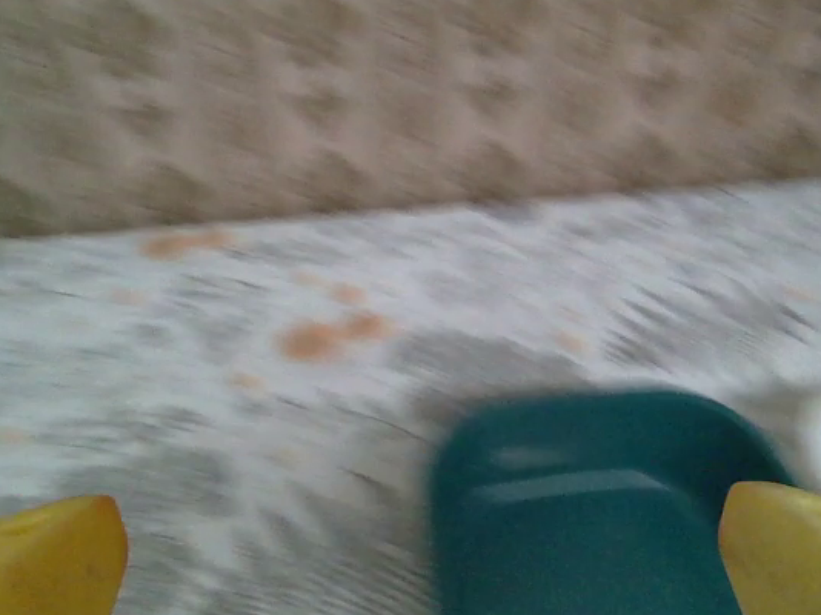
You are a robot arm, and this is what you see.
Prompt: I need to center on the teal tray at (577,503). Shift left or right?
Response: right

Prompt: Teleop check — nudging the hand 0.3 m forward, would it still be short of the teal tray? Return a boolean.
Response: false

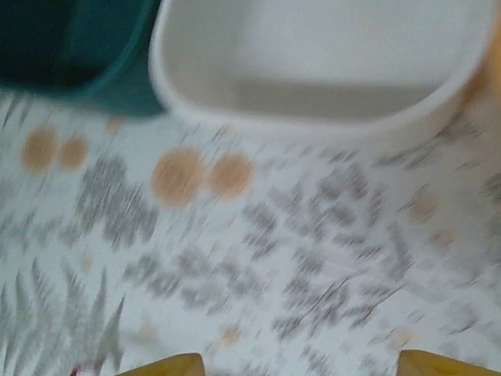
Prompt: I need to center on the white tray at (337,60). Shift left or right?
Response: right

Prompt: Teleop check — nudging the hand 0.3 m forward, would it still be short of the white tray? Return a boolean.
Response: false

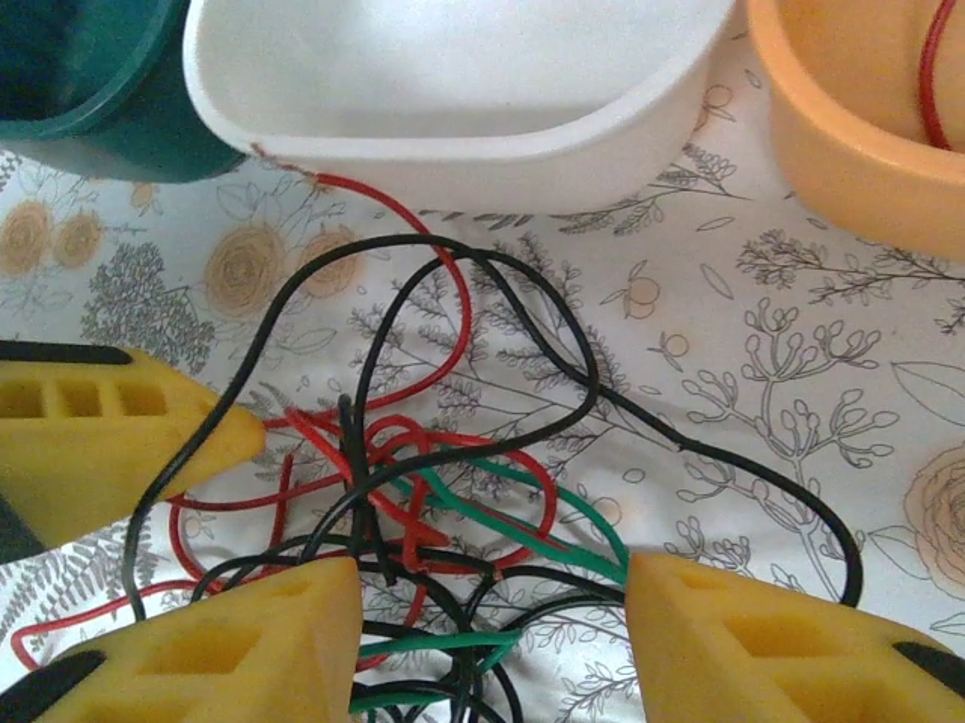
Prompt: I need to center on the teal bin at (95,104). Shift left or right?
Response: left

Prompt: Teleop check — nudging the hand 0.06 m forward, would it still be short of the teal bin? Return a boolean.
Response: true

